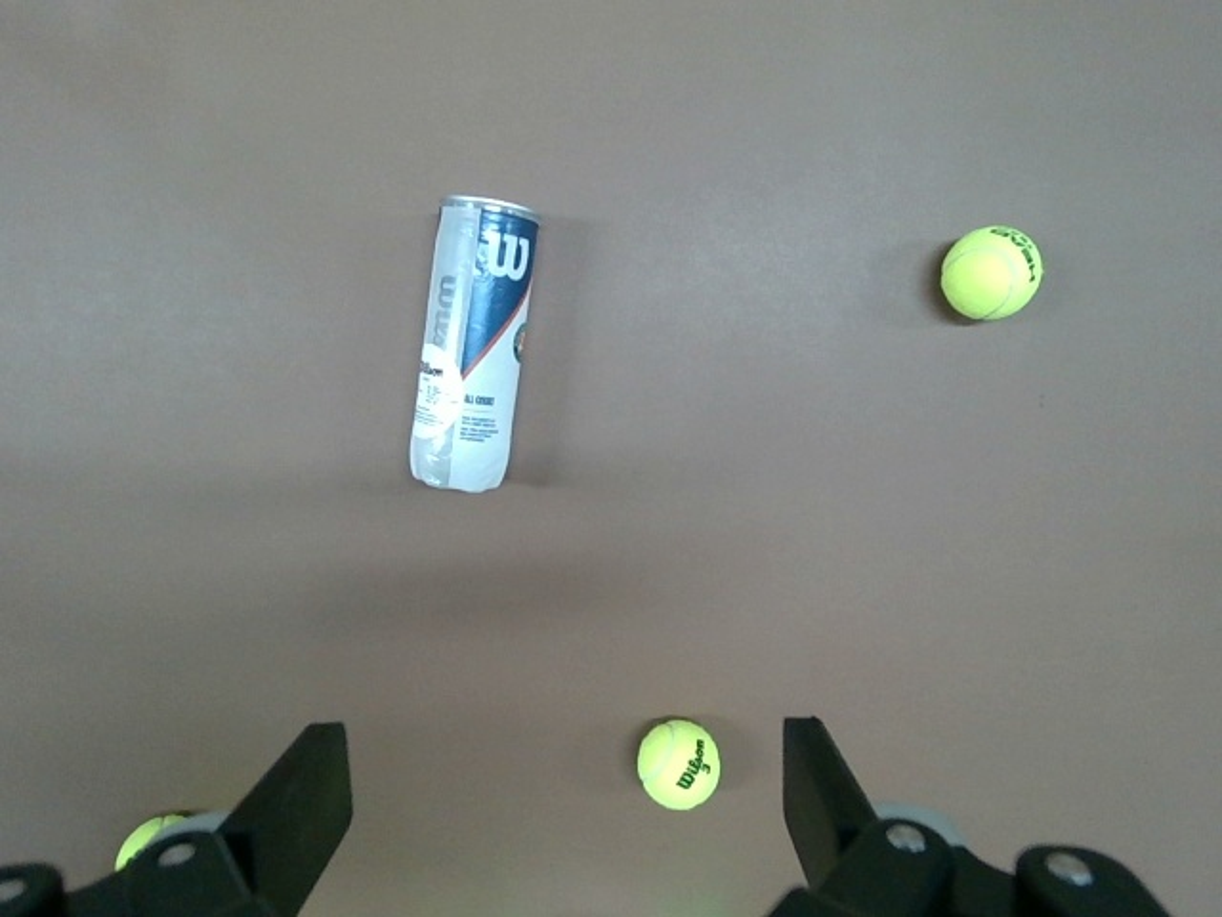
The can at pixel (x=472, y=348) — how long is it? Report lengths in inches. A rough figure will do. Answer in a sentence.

The estimated length of the can at pixel (x=472, y=348) is 8 in.

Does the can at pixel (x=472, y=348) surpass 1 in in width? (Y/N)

Y

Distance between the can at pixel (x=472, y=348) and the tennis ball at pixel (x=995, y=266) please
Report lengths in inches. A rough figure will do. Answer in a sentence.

The estimated distance from the tennis ball at pixel (x=995, y=266) to the can at pixel (x=472, y=348) is 15 in.

